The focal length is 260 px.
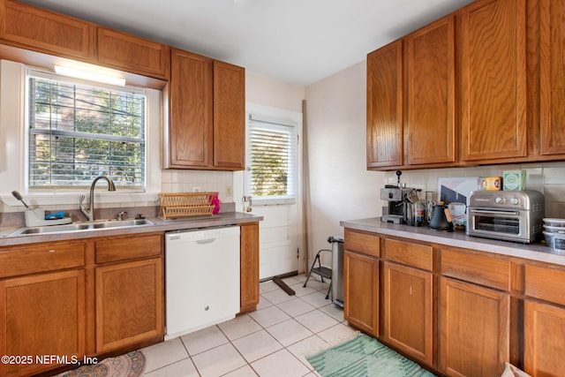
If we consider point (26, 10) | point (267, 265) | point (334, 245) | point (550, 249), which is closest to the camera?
point (550, 249)

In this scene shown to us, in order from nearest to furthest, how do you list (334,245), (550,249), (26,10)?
(550,249) → (26,10) → (334,245)

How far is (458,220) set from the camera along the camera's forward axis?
2.02 metres

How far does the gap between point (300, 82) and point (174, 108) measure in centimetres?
184

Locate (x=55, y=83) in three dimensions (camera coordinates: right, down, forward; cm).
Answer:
(-192, -89, 220)

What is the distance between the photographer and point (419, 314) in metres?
1.79

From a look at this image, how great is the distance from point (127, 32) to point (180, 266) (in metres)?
2.13

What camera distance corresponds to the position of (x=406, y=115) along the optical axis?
7.22 ft

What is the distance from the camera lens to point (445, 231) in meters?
1.87

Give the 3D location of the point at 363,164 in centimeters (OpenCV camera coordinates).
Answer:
(90, -27, 291)

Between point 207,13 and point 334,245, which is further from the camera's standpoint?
point 334,245

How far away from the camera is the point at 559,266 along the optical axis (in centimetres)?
126

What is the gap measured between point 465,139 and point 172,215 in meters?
2.42

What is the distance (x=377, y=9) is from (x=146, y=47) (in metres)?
1.94

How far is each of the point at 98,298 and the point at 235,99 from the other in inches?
81.8

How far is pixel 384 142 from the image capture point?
2371mm

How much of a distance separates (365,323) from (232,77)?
2.62 m

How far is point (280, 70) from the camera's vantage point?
318cm

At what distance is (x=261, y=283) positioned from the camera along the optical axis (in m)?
3.32

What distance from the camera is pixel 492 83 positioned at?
171 cm

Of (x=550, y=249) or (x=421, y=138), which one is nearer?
(x=550, y=249)

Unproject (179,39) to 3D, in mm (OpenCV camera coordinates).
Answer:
(-978, -1419, 2479)

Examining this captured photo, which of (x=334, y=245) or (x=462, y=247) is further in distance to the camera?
(x=334, y=245)
